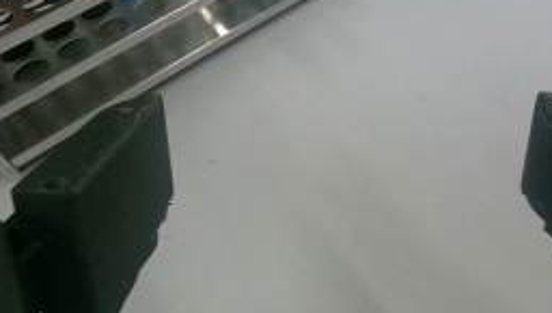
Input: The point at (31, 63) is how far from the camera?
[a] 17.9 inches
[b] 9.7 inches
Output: b
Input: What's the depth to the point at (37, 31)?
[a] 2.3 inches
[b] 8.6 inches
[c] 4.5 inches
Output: b
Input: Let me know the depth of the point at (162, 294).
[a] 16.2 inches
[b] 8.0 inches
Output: b
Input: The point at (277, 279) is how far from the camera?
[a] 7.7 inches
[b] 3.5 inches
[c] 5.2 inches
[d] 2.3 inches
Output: a
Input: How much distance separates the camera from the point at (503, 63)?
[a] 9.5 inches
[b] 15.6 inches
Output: a
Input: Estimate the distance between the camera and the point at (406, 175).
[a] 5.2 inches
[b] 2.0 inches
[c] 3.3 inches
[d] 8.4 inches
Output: d
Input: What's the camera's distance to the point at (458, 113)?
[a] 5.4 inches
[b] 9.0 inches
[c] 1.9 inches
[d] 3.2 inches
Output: b
